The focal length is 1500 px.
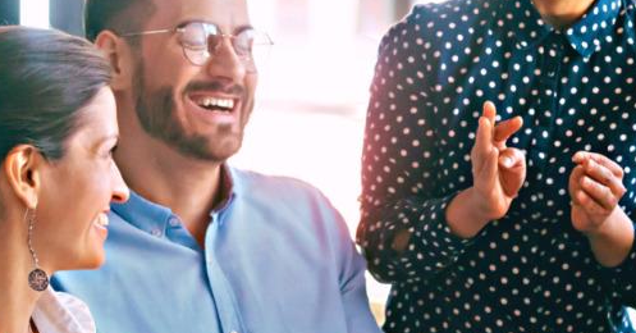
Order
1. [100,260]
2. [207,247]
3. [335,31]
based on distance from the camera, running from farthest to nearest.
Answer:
1. [335,31]
2. [207,247]
3. [100,260]

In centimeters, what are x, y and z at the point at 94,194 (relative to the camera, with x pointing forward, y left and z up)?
(167, 24, -3)

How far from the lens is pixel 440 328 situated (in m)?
2.32

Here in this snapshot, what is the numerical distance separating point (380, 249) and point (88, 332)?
0.67 meters

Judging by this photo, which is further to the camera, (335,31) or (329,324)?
(335,31)

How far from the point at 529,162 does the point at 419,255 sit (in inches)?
9.1

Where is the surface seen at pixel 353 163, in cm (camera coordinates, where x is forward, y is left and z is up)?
(360, -9, 1)

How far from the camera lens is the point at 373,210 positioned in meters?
2.36

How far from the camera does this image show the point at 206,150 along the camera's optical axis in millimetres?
2027

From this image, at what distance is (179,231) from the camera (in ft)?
6.61

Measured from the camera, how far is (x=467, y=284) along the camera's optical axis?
7.53 ft

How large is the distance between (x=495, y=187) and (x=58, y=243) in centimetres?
68

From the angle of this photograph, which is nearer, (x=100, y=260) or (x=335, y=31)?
(x=100, y=260)

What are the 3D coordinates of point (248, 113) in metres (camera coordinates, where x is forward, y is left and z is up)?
(2.08, 0.09, 0.07)

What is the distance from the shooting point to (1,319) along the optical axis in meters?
1.63

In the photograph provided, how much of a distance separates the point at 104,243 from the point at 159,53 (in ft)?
0.96

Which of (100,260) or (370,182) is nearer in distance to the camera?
(100,260)

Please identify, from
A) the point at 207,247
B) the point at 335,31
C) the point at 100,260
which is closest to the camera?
the point at 100,260

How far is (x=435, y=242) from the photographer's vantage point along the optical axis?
221cm

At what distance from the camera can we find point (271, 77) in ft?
11.5

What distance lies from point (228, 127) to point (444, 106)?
422 mm

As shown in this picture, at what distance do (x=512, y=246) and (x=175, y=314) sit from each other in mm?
580

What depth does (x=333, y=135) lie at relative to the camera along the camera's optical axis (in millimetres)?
3593
